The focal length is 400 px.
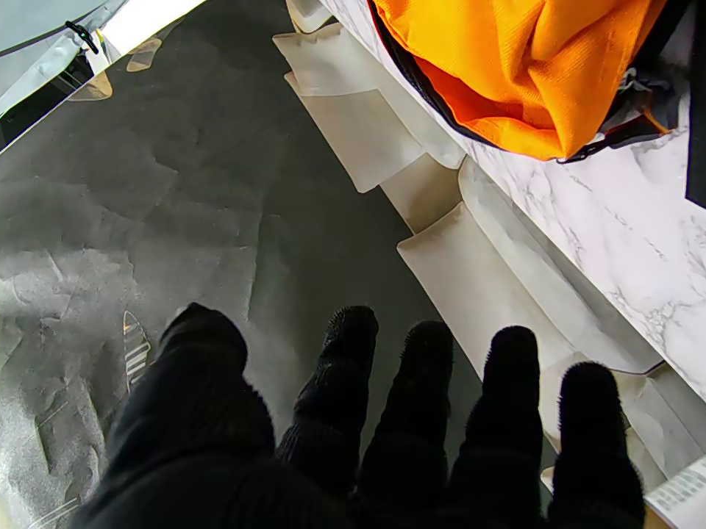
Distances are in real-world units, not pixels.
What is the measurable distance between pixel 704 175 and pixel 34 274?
112.3cm

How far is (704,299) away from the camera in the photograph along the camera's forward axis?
9.60 inches

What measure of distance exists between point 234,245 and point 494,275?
471 mm

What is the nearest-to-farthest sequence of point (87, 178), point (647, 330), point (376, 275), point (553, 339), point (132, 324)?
point (647, 330)
point (553, 339)
point (376, 275)
point (132, 324)
point (87, 178)

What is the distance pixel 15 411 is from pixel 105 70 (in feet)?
2.598

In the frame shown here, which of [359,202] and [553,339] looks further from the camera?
[359,202]

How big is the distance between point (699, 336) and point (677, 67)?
21.1 cm

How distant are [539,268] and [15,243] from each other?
3.636 ft

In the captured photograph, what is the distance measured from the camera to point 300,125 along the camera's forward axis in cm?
82.4

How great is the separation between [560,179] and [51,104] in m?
1.537

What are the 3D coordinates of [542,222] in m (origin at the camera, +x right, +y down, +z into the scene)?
(0.204, -0.044, 0.419)

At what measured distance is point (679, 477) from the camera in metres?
0.133

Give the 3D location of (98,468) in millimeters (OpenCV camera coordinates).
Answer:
(-439, 353, 711)

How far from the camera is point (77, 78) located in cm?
133.3

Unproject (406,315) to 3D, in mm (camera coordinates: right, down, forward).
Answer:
(91, 87, 675)

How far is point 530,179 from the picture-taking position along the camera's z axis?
376 millimetres

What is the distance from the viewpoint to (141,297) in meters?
0.804

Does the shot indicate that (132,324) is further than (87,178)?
No

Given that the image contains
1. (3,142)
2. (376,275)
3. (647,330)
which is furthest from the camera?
(3,142)

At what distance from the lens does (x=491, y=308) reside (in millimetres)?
641

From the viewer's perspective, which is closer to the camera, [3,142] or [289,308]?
[289,308]

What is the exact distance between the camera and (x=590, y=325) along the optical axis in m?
0.567

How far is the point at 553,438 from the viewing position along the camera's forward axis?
55.4cm
